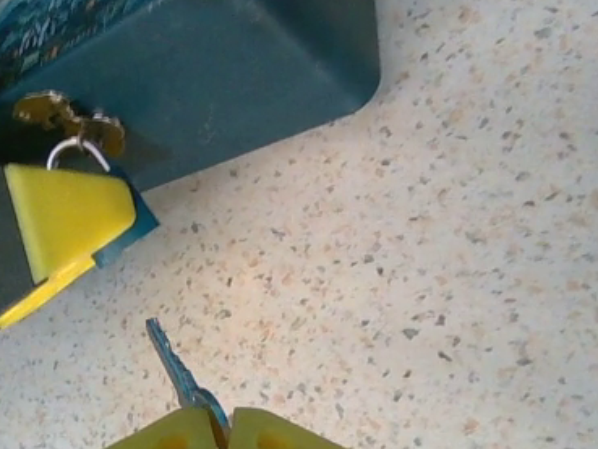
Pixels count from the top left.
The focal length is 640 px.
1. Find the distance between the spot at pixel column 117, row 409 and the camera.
25 centimeters
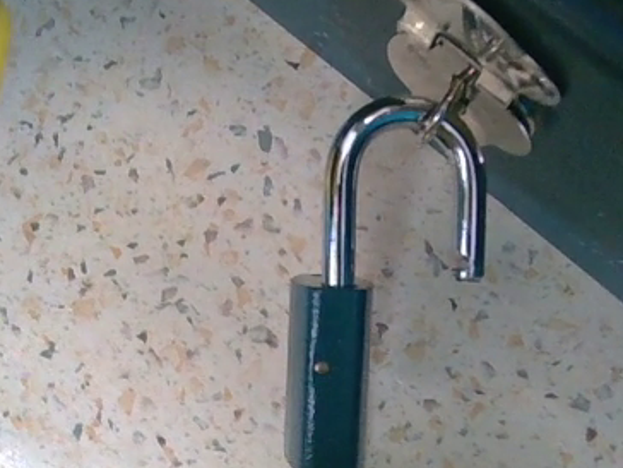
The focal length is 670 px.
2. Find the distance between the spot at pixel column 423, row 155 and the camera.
13 centimeters
